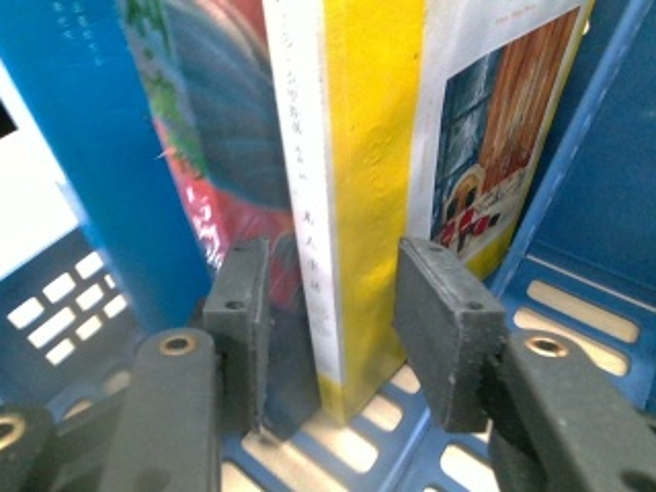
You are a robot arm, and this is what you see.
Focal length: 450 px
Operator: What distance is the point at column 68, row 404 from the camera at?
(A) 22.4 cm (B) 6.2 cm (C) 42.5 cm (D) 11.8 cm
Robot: (A) 22.4 cm
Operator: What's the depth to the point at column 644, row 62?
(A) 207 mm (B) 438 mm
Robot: (A) 207 mm
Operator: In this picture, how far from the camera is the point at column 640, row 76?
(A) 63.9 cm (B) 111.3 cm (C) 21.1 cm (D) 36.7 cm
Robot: (C) 21.1 cm
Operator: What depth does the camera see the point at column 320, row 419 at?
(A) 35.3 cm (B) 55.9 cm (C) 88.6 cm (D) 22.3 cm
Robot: (D) 22.3 cm
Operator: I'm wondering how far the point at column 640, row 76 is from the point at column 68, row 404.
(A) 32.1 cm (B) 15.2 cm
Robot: (A) 32.1 cm
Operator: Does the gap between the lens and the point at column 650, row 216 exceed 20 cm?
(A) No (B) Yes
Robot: (B) Yes
